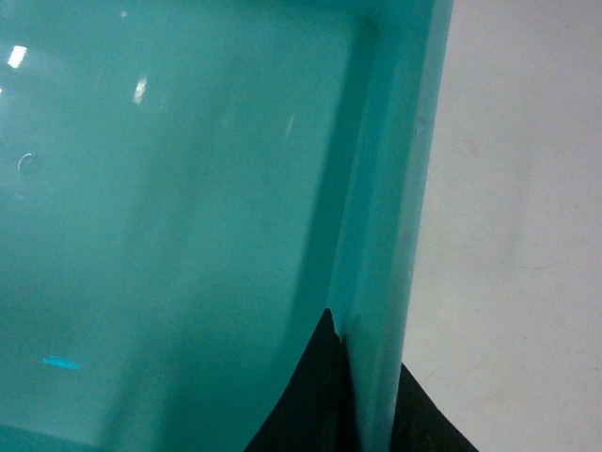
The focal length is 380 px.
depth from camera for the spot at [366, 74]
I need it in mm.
182 mm.

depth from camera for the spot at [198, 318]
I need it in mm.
165 mm.

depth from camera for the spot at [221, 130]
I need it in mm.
180 mm.

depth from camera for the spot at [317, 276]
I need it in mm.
167 mm.

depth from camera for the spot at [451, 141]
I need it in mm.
180 mm.

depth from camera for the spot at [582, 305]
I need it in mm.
169 mm.

